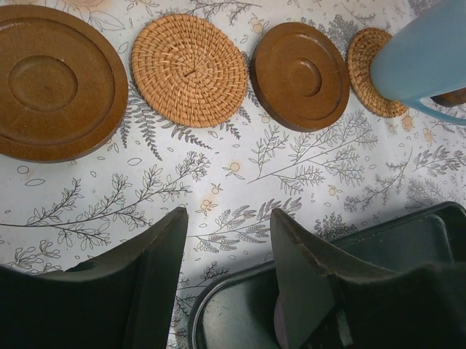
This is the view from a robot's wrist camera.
The light blue cup right of the gripper? Reply YES or NO.
YES
The bare brown coaster at pixel (190, 73) right of the gripper? Reply YES or NO.
NO
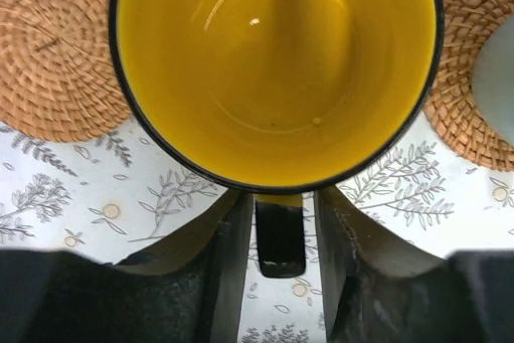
The tan woven coaster at pixel (34, 52) right of the gripper? Reply YES or NO.
NO
